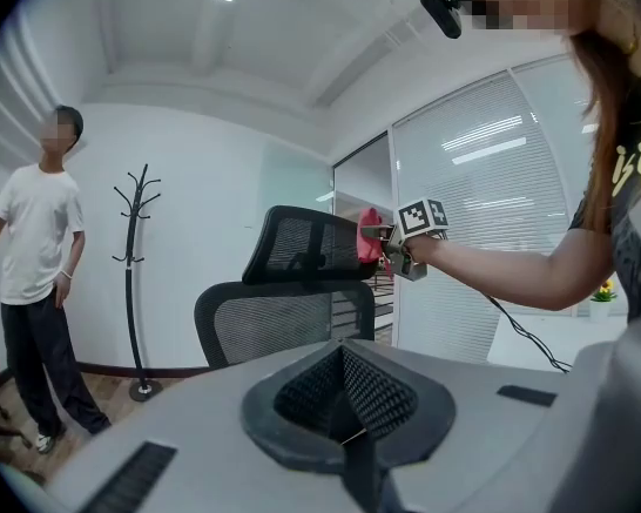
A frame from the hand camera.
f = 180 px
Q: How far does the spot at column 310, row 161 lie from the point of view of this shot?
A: 1.96 meters
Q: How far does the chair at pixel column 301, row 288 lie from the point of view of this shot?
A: 0.48 meters
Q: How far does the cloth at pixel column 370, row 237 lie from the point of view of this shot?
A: 0.42 meters
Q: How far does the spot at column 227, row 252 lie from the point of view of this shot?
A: 1.51 meters
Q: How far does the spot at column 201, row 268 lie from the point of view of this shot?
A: 1.40 meters
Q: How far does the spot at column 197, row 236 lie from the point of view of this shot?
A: 1.38 meters
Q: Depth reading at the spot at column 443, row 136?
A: 0.96 meters
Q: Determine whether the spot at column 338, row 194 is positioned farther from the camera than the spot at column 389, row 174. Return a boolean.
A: True
